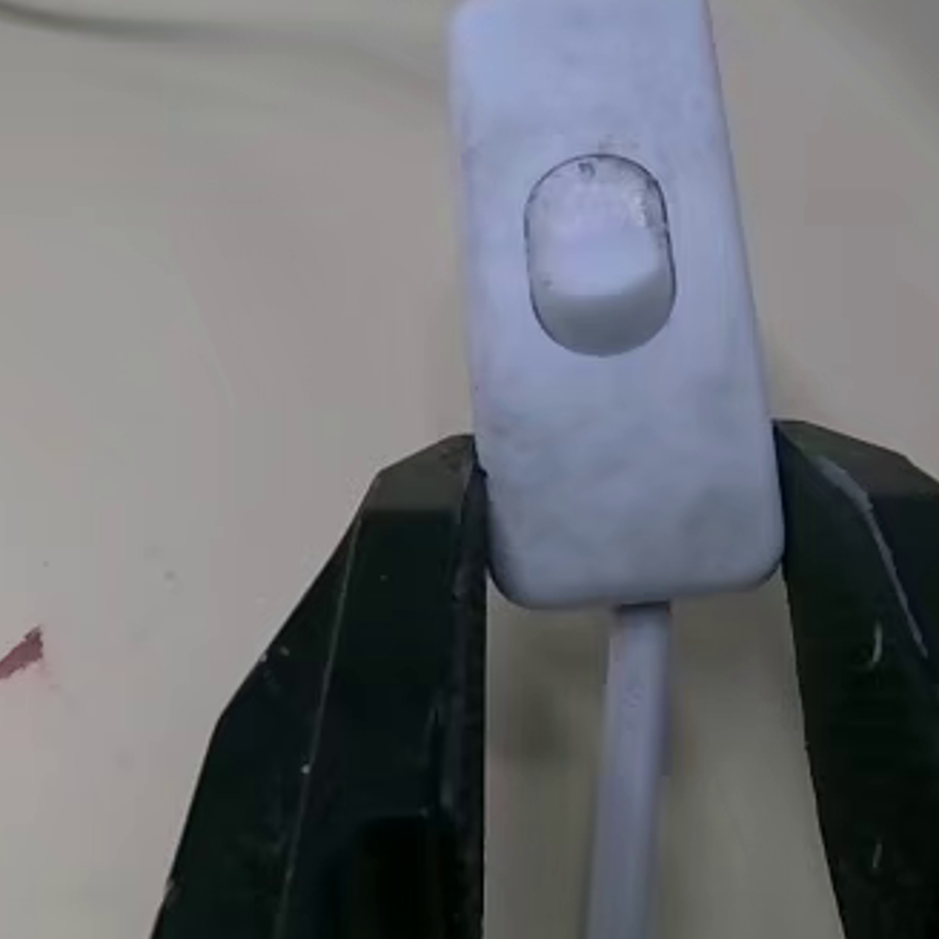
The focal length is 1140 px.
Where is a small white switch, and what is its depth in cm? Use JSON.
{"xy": [608, 322], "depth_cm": 8.9}
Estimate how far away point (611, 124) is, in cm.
9.5
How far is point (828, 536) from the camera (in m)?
0.082
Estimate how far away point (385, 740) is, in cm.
6.5
